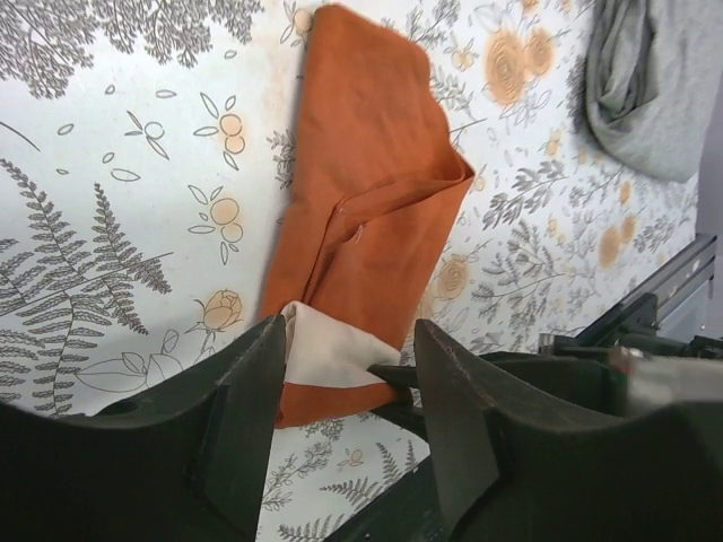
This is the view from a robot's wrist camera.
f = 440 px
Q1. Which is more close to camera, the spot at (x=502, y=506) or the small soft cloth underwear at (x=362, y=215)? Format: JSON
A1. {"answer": "spot at (x=502, y=506)"}

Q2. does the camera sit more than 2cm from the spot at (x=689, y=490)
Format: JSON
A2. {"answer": true}

